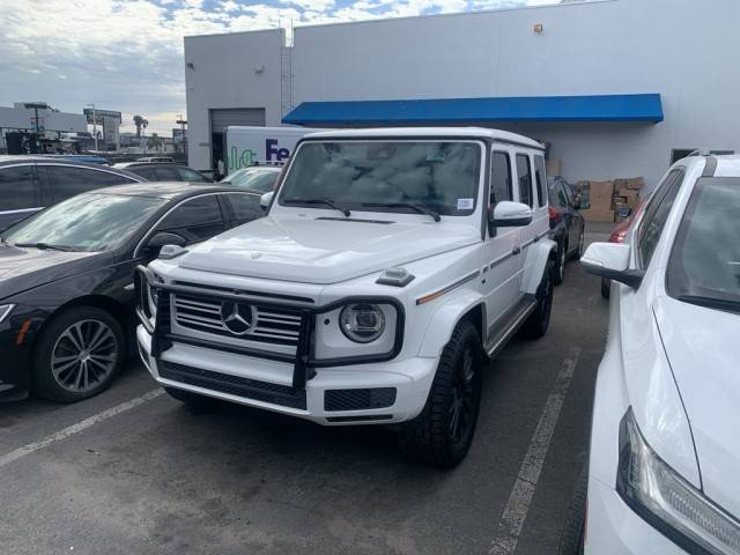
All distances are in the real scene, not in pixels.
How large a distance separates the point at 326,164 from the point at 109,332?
7.20ft

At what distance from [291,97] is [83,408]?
867 inches

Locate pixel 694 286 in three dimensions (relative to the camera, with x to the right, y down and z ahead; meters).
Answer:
(1.40, 0.04, 2.48)

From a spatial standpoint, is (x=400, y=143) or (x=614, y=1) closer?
(x=400, y=143)

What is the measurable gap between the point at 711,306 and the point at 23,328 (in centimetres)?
414

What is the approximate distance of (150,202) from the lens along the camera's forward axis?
5.37 m

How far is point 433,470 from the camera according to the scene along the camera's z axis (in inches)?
137

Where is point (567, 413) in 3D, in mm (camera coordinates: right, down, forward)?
(1503, 1036, 4383)

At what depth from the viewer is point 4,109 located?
174ft

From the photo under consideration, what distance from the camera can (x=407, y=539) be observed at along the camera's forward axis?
289 centimetres

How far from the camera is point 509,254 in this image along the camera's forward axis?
464 centimetres

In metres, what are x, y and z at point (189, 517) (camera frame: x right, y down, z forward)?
(-0.95, 1.26, 3.03)

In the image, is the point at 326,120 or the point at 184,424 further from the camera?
the point at 326,120

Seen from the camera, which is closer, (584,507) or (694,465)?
(694,465)

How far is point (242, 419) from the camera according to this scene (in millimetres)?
4125

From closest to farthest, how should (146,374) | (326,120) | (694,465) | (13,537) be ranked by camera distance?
(694,465) → (13,537) → (146,374) → (326,120)

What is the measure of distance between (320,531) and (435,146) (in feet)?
8.95

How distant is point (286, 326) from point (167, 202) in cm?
295

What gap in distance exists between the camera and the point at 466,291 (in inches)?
141

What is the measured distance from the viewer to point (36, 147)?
2403 centimetres

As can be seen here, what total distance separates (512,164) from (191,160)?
995 inches

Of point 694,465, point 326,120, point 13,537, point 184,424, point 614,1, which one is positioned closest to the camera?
point 694,465

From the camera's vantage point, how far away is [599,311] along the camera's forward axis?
299 inches
